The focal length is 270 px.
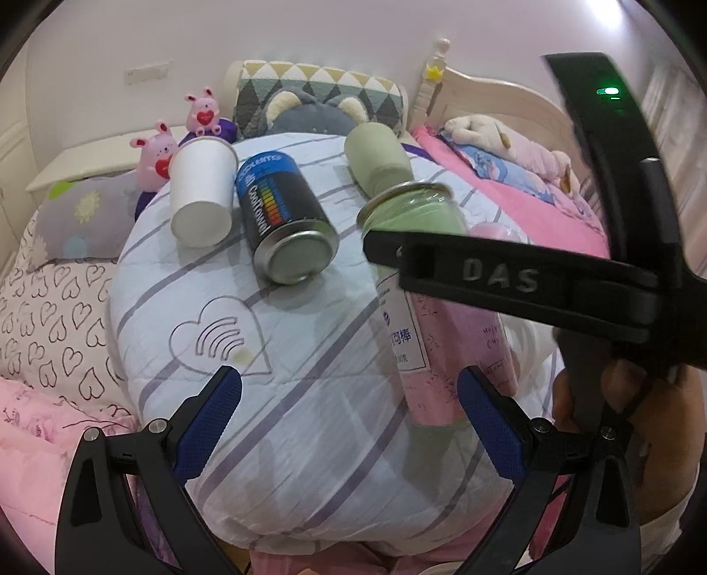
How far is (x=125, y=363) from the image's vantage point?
0.451 ft

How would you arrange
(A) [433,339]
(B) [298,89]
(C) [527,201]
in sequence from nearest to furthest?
1. (A) [433,339]
2. (B) [298,89]
3. (C) [527,201]

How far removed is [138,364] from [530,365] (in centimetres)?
27.1

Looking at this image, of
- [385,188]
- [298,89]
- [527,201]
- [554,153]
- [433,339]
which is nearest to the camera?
[433,339]

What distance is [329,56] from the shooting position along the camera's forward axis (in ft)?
2.705

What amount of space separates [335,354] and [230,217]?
13.1 centimetres

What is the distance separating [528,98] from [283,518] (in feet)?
5.796

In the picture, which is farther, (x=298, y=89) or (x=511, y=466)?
(x=298, y=89)

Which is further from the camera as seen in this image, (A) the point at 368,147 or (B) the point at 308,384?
(A) the point at 368,147

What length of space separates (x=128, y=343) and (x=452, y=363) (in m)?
0.204

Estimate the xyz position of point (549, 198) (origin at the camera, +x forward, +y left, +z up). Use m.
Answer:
(1.091, -1.068, 0.486)

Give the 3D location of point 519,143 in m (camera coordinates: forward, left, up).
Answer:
(1.053, -0.890, 0.762)

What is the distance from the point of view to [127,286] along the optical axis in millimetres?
164

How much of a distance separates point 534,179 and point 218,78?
1575 millimetres

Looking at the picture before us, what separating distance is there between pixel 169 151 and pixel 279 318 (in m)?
0.494

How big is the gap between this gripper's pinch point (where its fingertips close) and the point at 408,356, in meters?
0.033

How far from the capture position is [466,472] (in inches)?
5.48

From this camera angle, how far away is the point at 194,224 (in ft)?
0.603

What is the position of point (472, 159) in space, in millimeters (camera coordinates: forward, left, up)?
(955, -520, 548)

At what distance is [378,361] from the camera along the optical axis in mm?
181

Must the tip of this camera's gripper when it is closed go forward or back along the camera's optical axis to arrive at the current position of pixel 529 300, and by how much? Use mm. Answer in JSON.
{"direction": "back", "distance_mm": 74}

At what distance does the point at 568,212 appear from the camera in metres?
1.098

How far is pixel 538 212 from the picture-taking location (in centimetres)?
89.2

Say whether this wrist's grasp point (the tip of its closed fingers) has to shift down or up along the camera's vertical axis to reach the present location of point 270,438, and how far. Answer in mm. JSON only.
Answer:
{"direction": "down", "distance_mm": 48}

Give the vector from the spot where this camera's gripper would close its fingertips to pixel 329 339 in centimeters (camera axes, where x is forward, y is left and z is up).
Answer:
(5.3, 1.2, 0.2)

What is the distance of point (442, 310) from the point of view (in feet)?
0.406

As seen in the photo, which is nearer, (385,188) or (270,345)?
(270,345)
